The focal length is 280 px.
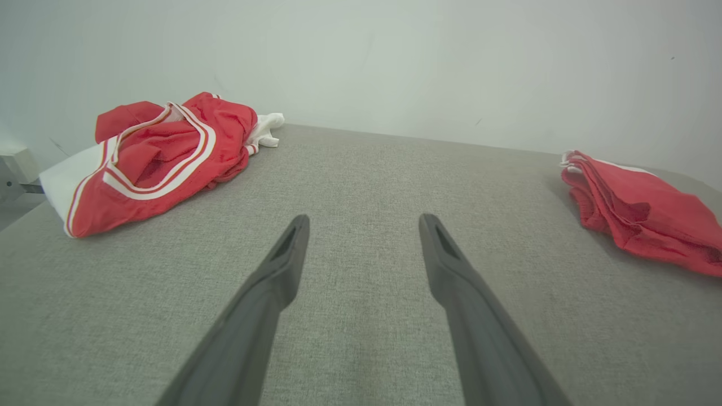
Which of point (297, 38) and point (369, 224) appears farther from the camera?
point (297, 38)

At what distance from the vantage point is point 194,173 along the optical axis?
0.27m

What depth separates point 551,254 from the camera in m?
0.26

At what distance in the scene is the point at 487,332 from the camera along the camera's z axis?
63mm

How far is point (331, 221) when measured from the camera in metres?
0.26

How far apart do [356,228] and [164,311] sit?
0.16 meters

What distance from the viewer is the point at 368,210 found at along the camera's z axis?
11.01 inches

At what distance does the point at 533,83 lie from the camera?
0.58 metres

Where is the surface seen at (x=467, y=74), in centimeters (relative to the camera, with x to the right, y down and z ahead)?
(22.3, -30.1, 57.6)

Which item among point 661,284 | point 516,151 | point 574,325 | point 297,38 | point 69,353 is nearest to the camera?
point 69,353

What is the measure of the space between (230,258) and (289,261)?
16.5cm

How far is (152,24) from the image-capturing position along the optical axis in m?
0.53

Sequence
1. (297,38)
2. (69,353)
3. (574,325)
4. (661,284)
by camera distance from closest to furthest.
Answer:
(69,353) < (574,325) < (661,284) < (297,38)

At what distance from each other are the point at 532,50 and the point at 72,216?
0.76 m

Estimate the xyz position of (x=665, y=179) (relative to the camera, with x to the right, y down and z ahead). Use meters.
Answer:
(0.525, -0.063, 0.451)

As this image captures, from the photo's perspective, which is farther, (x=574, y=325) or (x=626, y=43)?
(x=626, y=43)

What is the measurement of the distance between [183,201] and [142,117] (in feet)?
0.55

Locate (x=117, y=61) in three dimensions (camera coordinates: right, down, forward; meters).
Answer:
(-0.536, -0.337, 0.569)

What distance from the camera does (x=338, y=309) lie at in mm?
200

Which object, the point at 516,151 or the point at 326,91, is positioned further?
the point at 326,91

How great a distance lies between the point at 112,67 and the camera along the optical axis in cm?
57.6

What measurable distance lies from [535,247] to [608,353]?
99 mm

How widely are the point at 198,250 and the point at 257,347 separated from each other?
0.642 feet
